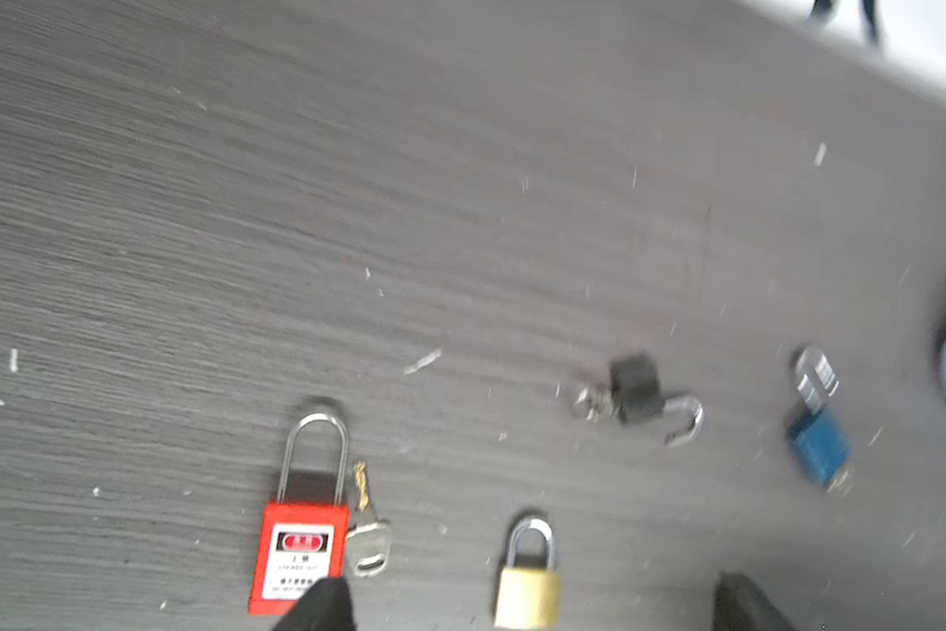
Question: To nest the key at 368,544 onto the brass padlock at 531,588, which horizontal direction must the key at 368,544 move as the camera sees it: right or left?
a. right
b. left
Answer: a

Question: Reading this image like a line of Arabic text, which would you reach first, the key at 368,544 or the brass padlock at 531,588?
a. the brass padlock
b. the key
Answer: a

